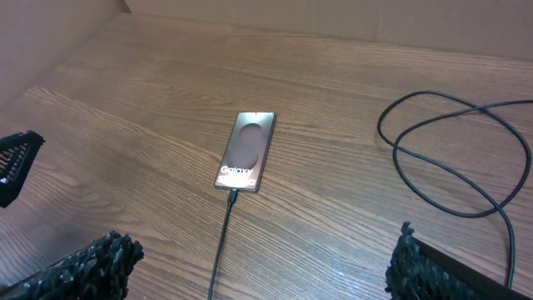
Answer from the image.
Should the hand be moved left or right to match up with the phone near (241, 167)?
left
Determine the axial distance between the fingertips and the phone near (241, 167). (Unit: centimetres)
roughly 33.5 centimetres
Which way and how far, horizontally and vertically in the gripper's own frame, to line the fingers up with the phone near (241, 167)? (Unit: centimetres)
left: 4.0 centimetres / down: 15.1 centimetres
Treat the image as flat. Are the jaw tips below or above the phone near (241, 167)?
below
